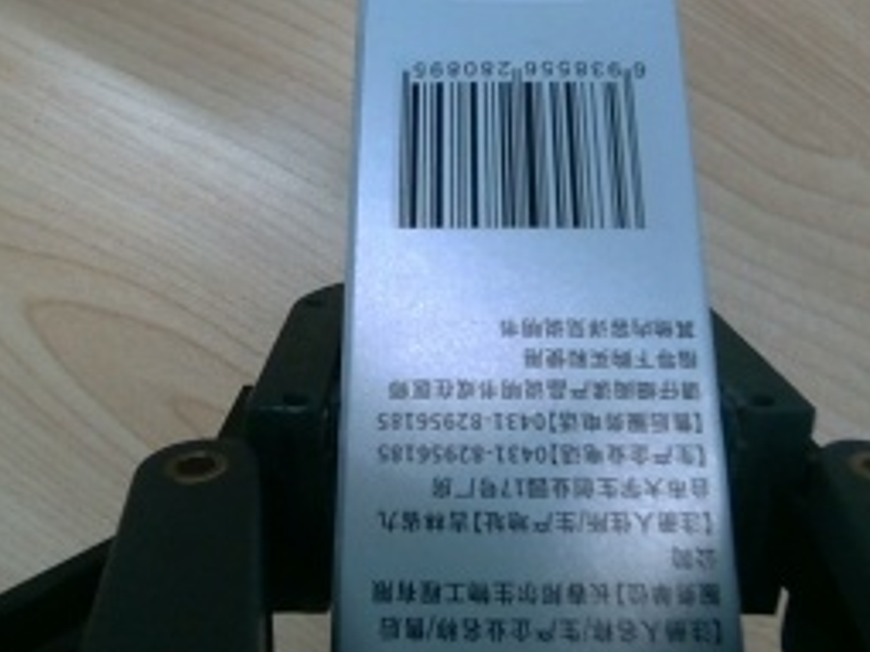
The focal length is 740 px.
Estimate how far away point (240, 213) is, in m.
0.169
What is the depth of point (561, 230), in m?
0.077
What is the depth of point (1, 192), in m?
0.168
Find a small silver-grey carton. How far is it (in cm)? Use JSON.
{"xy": [513, 227], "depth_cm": 7.7}
